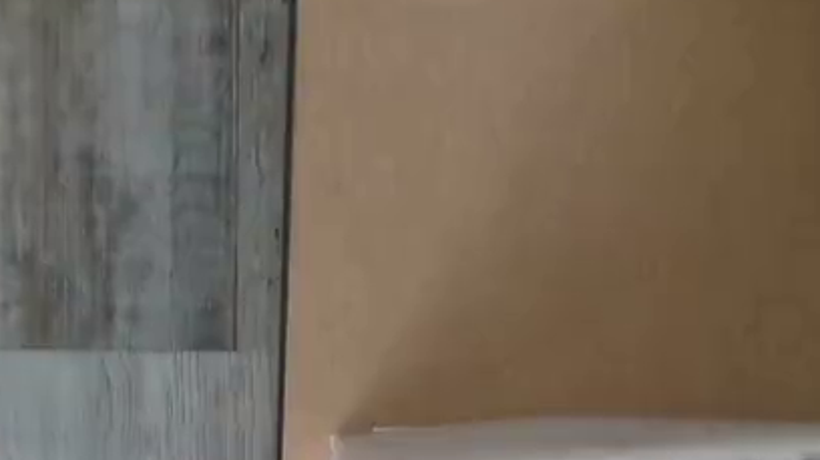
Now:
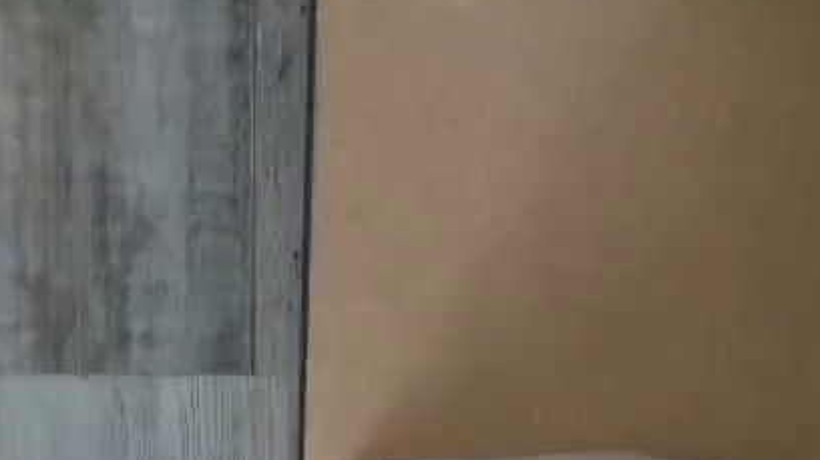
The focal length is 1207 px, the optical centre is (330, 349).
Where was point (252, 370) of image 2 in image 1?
[234, 344]
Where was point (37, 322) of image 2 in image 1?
[25, 299]
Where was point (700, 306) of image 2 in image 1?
[662, 275]
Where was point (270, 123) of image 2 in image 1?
[252, 108]
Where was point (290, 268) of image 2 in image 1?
[271, 247]
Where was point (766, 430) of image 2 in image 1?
[725, 394]
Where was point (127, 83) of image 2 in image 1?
[114, 68]
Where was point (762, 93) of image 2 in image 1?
[721, 74]
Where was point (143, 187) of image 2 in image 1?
[129, 169]
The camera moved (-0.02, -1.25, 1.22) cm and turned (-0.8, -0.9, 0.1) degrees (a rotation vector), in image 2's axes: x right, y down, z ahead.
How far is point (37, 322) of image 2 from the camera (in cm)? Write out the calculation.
Same point in image 1: (25, 299)
Lens distortion: small
Corrected for the turn = (25, 299) rotated by (0.8, 0.9, -0.1) degrees = (45, 283)
Disparity in y = 283 - 322 = -39 px
Pixels from centre = 283 - 349 = -66 px
Depth = (focal length * move down - pixels from centre * move ahead) / disparity = (1207 * (-1.25) - (-66) * 1.22) / (-39) = (-1508.75 - (-80.52)) / (-39) = -1428.23 / (-39) = 36.6 cm
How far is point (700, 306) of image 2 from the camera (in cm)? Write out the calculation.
Same point in image 1: (662, 275)
Lens distortion: small
Corrected for the turn = (662, 275) rotated by (0.8, 0.9, -0.1) degrees = (683, 257)
Disparity in y = 257 - 306 = -49 px
Pixels from centre = 257 - 349 = -92 px
Depth = (focal length * move down - pixels from centre * move ahead) / disparity = (1207 * (-1.25) - (-92) * 1.22) / (-49) = (-1508.75 - (-112.24)) / (-49) = -1396.51 / (-49) = 28.5 cm
